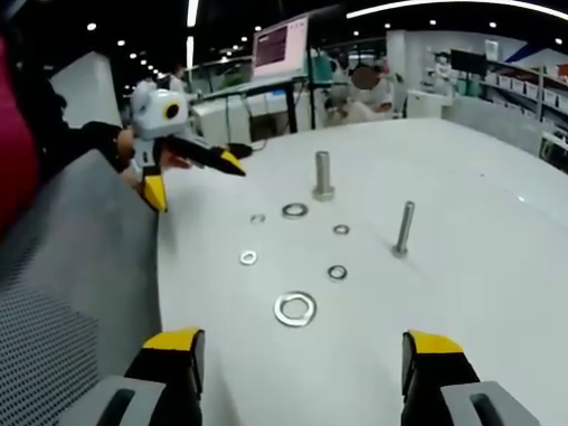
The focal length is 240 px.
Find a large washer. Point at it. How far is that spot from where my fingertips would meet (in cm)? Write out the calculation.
Where the fingertips would meet: at (299, 339), depth ~ 12.5 cm
Large washer: at (295, 308), depth ~ 19.2 cm
Forward = object depth - fingertip depth = 19.2 - 12.5 = 6.7 cm
Right of the fingertips ~ -0.1 cm
Down from the fingertips ~ 0.3 cm
Straight-line distance = sqrt(forward**2 + right**2 + down**2) = sqrt(6.7**2 + (-0.1)**2 + 0.3**2) = 6.7 cm
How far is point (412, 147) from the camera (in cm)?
51.6
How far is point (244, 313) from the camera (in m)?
0.19
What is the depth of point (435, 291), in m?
0.18
